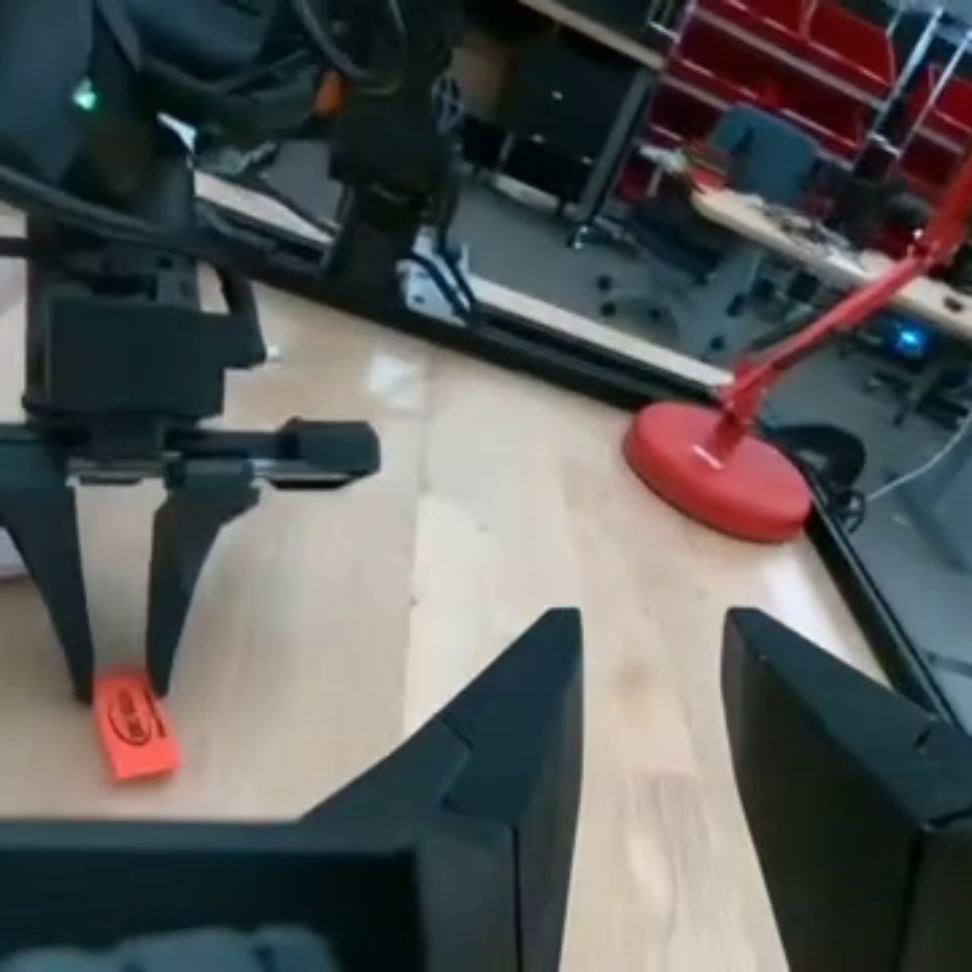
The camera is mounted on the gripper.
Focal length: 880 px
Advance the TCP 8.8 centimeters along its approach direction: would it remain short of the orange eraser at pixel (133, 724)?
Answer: Yes.
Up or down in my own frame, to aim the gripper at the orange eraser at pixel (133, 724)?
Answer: Down.
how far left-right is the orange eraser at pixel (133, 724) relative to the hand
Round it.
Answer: Left by 16 centimeters.
